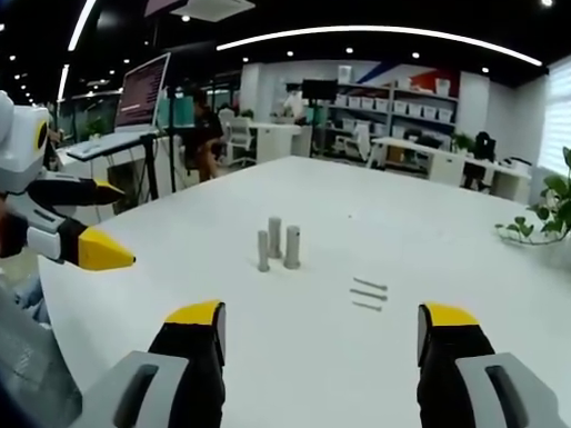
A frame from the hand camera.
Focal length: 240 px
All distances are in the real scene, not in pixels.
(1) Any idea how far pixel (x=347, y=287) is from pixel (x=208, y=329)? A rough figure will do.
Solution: 241 millimetres
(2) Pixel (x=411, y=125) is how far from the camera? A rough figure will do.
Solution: 4422 millimetres
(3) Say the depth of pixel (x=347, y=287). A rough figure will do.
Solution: 314 millimetres
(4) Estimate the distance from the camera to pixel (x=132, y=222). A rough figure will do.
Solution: 455 millimetres
